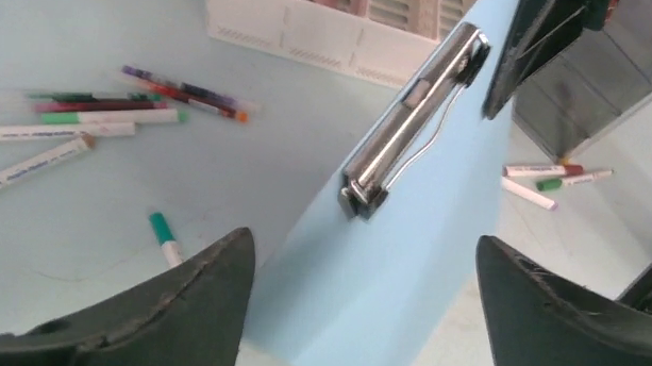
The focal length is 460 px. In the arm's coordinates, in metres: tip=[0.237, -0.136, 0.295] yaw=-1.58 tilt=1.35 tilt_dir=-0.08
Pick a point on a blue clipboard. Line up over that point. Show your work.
Blue clipboard: at (365, 273)
Spot straight below the gripper: (330, 291)
Offset right in the picture: about 0.021 m
Offset up in the picture: about 0.014 m
Picture right, in the arm's axes = (cos(yaw), sin(yaw)) = (cos(-1.58), sin(-1.58)) = (-0.009, -1.000)
Picture up, in the arm's axes = (-sin(yaw), cos(yaw)) = (1.000, -0.009)
Move = offset right * picture right + offset up * picture up = 0.021 * (-0.009, -1.000) + 0.014 * (1.000, -0.009) = (0.014, -0.021) m
Target = tip + move = (0.237, -0.136) + (0.014, -0.021) = (0.251, -0.157) m
Length of the move = sqrt(0.014^2 + (-0.021)^2) = 0.025 m
Lined up to begin with (within 0.02 m)? 0.025 >= 0.02, so no
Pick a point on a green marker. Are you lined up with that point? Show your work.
Green marker: at (159, 222)
Spot straight below the gripper: (330, 291)
Offset right in the picture: about -0.119 m
Offset up in the picture: about 0.108 m
Picture right, in the arm's axes = (cos(yaw), sin(yaw)) = (cos(-1.58), sin(-1.58)) = (-0.009, -1.000)
Picture up, in the arm's axes = (-sin(yaw), cos(yaw)) = (1.000, -0.009)
Move = offset right * picture right + offset up * picture up = -0.119 * (-0.009, -1.000) + 0.108 * (1.000, -0.009) = (0.109, 0.118) m
Target = tip + move = (0.237, -0.136) + (0.109, 0.118) = (0.346, -0.018) m
Length of the move = sqrt(0.109^2 + 0.118^2) = 0.161 m
Lined up (within 0.02 m)? 0.161 >= 0.02, so no
